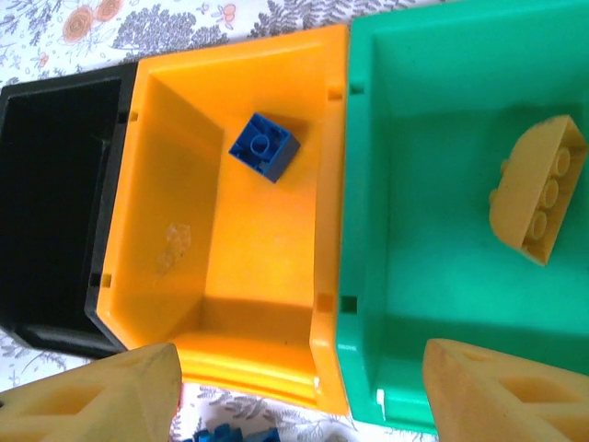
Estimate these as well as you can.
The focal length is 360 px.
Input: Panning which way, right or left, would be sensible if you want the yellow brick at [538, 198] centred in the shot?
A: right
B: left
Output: A
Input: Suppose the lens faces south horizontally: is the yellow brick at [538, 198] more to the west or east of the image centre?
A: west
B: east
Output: A
